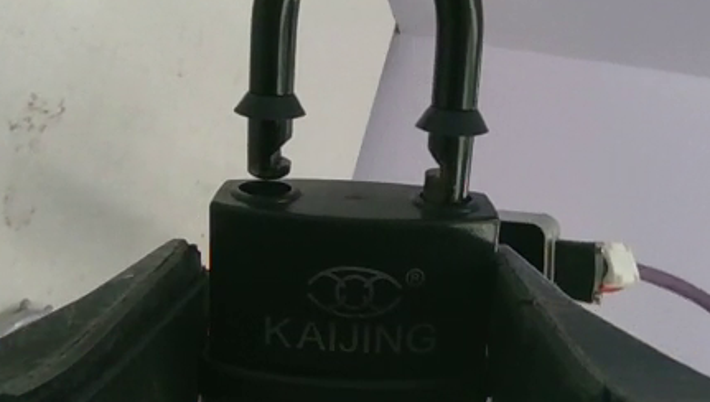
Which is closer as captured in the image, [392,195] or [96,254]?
[392,195]

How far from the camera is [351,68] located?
0.787 m

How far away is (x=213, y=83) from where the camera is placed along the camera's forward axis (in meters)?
0.511

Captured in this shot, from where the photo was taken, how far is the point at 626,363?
0.276ft

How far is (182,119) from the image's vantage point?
483 millimetres

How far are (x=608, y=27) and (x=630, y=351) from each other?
2.651 feet

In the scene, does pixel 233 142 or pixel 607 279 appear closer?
pixel 607 279

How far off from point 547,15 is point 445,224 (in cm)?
77.5

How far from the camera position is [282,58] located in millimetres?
128

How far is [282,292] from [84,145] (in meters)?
0.304

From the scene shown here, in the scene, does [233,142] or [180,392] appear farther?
[233,142]

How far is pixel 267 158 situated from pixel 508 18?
0.790 m

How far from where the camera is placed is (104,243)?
0.429 metres

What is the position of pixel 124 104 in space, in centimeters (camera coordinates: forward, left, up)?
(42.0, 13.6, 5.7)

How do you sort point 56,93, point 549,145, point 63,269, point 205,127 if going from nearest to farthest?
point 56,93
point 63,269
point 205,127
point 549,145

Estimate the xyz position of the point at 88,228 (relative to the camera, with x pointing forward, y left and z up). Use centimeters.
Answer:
(41.1, 15.3, -1.5)

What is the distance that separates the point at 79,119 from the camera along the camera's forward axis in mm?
386

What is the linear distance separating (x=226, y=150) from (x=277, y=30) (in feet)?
1.420

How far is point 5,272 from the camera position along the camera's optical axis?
0.357 m

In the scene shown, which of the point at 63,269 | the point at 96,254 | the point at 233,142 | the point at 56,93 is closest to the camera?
the point at 56,93

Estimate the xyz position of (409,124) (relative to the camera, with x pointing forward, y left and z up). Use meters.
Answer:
(0.937, -0.072, 0.101)

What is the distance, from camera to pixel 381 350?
0.128m

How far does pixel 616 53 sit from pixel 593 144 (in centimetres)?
11.5
